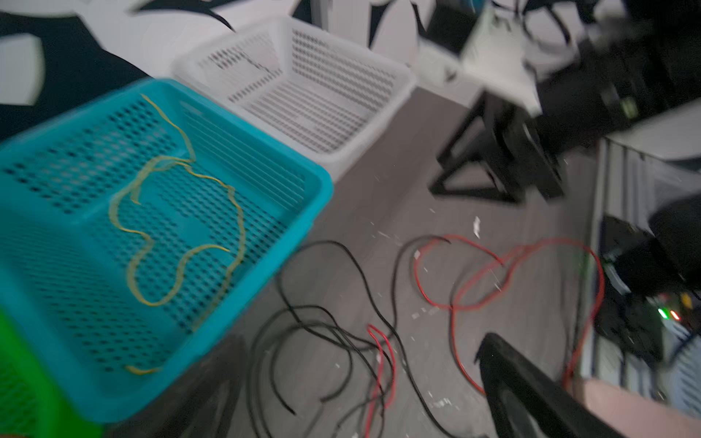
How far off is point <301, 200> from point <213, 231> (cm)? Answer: 13.9 centimeters
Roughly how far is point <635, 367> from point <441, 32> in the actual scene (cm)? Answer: 42.5 centimeters
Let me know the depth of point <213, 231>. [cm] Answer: 35.2 centimeters
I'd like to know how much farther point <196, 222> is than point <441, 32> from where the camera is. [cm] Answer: 20.4 centimeters
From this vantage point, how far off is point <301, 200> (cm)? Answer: 33.2 centimeters
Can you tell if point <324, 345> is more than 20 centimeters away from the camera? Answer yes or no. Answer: Yes
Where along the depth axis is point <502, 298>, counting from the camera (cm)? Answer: 33.4 centimeters
